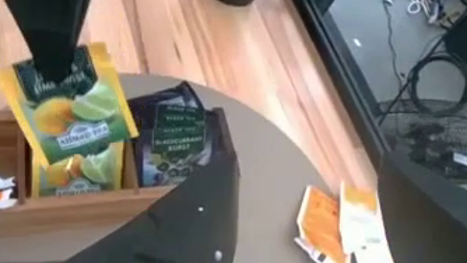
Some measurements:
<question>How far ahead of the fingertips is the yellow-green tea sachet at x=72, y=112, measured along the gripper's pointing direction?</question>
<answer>Something like 0.171 metres.</answer>
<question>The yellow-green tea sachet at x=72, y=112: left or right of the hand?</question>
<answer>Left for the yellow-green tea sachet at x=72, y=112.</answer>
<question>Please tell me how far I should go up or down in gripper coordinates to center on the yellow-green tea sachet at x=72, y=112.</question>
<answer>It's 0.056 metres down in the gripper's frame.</answer>
